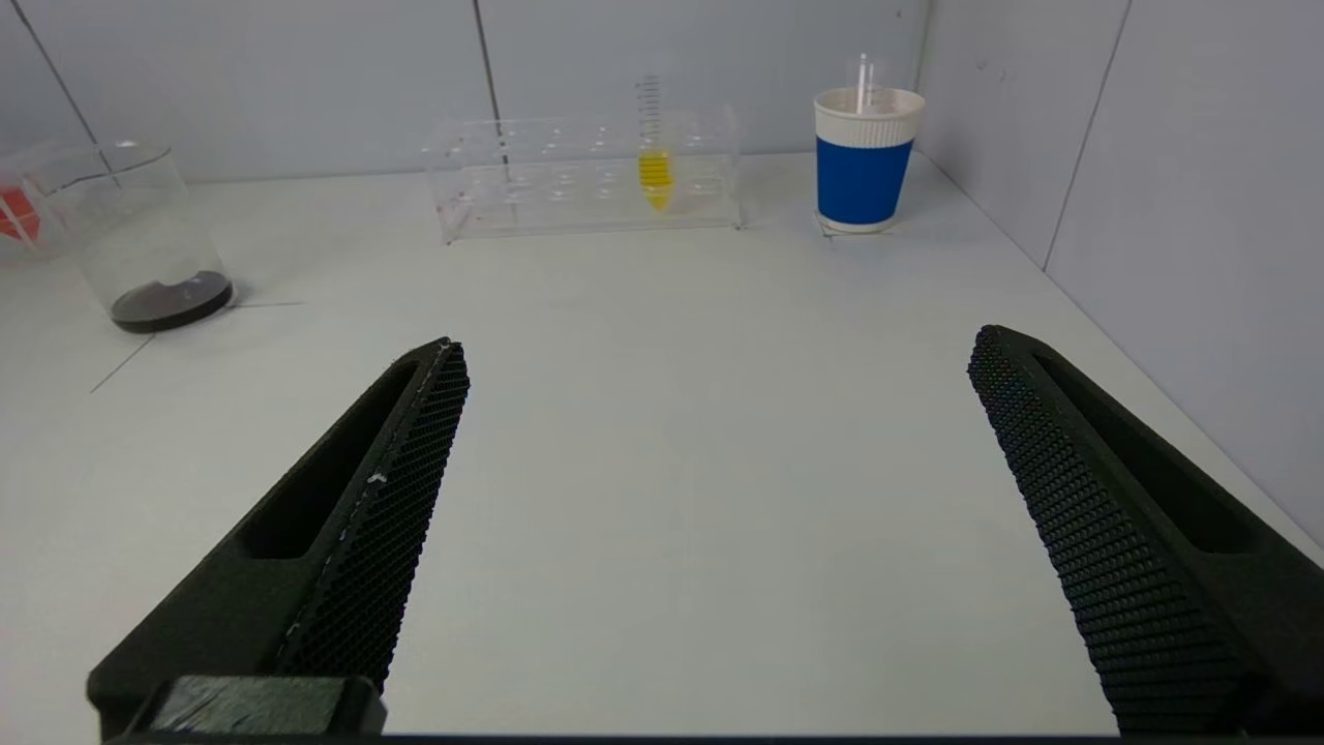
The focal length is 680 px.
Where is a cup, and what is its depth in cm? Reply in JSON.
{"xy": [866, 130], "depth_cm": 45.7}
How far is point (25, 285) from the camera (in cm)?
50.8
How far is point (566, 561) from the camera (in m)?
0.277
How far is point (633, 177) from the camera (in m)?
0.532
